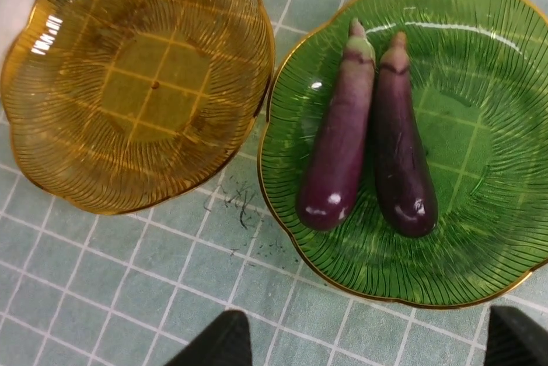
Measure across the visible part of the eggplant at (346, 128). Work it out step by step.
Physical span ≈ 15.1 cm
Edge pixels: (316, 230), (372, 46)
Span in pixels = √((372 − 316)² + (230 − 46)²) = 192 px
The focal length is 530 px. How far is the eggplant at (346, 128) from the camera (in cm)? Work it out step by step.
Depth = focal length × physical span / span in pixels = 530 × 15.1 / 192 = 41.7 cm
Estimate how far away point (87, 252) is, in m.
0.459
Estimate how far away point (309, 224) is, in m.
0.390
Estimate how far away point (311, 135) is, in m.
0.437
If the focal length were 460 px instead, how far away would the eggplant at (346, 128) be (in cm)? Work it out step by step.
Depth = focal length × physical span / span in pixels = 460 × 15.1 / 192 = 36.2 cm
